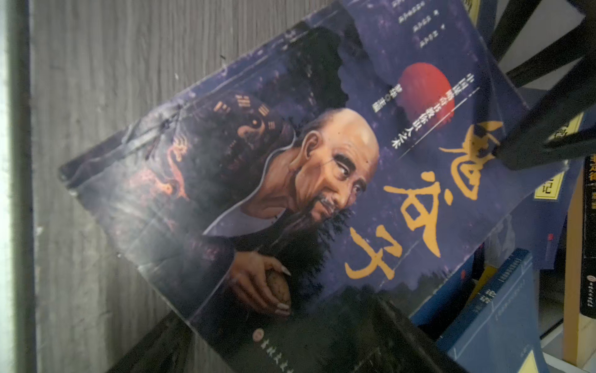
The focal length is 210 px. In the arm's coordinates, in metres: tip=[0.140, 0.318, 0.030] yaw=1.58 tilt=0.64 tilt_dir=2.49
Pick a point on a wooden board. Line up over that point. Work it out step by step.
Wooden board: at (116, 53)
Where the gripper would land: (282, 308)
Offset right in the picture ~ -0.066 m
Offset up in the picture ~ 0.102 m
Picture right, in the arm's axes = (cos(yaw), sin(yaw)) = (cos(1.58), sin(1.58)) = (-0.009, 1.000)
Picture up, in the arm's axes = (-sin(yaw), cos(yaw)) = (-1.000, -0.009)
Move = offset right * picture right + offset up * picture up = -0.066 * (-0.009, 1.000) + 0.102 * (-1.000, -0.009) = (-0.101, -0.067) m
Goal = tip + move = (0.140, 0.318) + (-0.101, -0.067) = (0.039, 0.251) m
Distance to move = sqrt((-0.101)**2 + (-0.067)**2) = 0.121 m
Lined up to begin with (within 0.02 m)? 0.121 >= 0.02, so no
